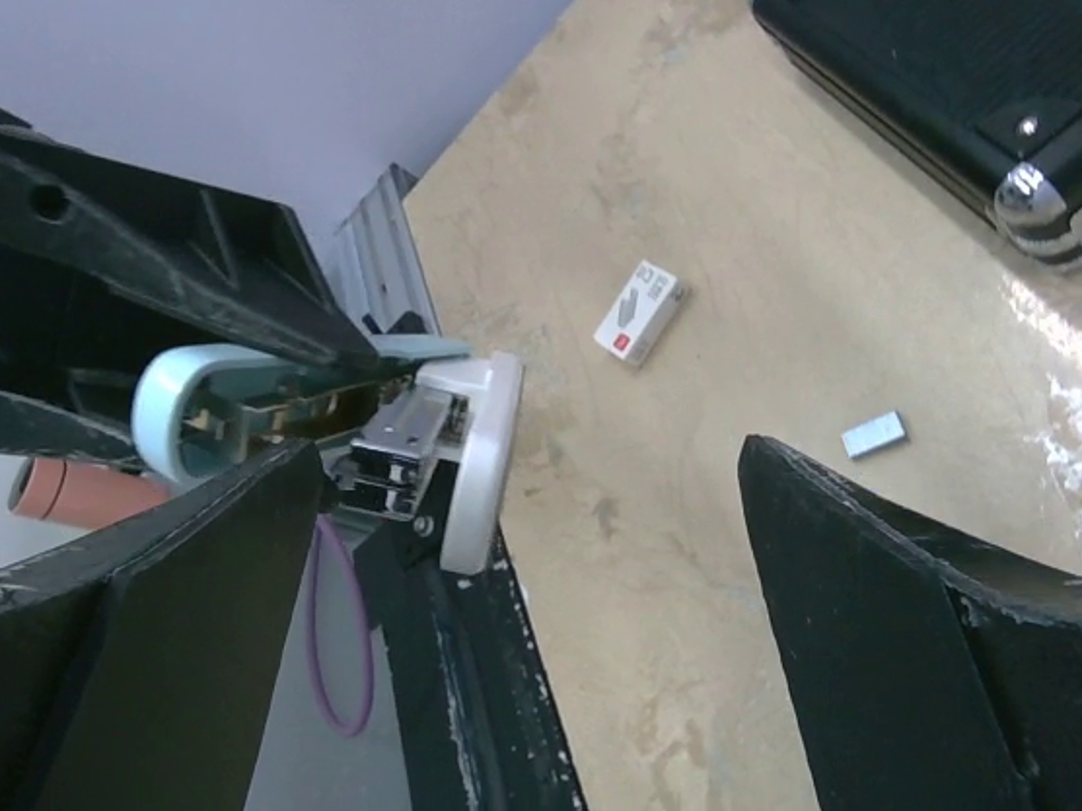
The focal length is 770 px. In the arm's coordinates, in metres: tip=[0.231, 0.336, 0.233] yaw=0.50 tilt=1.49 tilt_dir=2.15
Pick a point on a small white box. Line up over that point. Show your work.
Small white box: at (654, 292)
Where the gripper would land: (927, 641)
Offset right in the picture: about -0.086 m
Offset up in the picture: about 0.194 m
Picture right, in the arm's axes = (cos(yaw), sin(yaw)) = (cos(0.50), sin(0.50)) = (0.878, 0.479)
Picture up, in the arm's axes = (-sin(yaw), cos(yaw)) = (-0.479, 0.878)
Move = offset right * picture right + offset up * picture up = -0.086 * (0.878, 0.479) + 0.194 * (-0.479, 0.878) = (-0.168, 0.129) m
New position = tip + move = (0.231, 0.336) + (-0.168, 0.129) = (0.063, 0.465) m
Length of the move = sqrt((-0.168)^2 + 0.129^2) = 0.212 m
Lined up before moving (within 0.02 m)? 0.212 >= 0.02, so no
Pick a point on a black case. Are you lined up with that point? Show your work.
Black case: at (966, 14)
Where the gripper would land: (927, 641)
Offset right in the picture: about 0.096 m
Offset up in the picture: about 0.205 m
Picture right, in the arm's axes = (cos(yaw), sin(yaw)) = (cos(0.50), sin(0.50)) = (0.878, 0.479)
Picture up, in the arm's axes = (-sin(yaw), cos(yaw)) = (-0.479, 0.878)
Move = offset right * picture right + offset up * picture up = 0.096 * (0.878, 0.479) + 0.205 * (-0.479, 0.878) = (-0.014, 0.226) m
New position = tip + move = (0.231, 0.336) + (-0.014, 0.226) = (0.217, 0.562) m
Length of the move = sqrt((-0.014)^2 + 0.226^2) = 0.226 m
Lined up (within 0.02 m)? 0.226 >= 0.02, so no
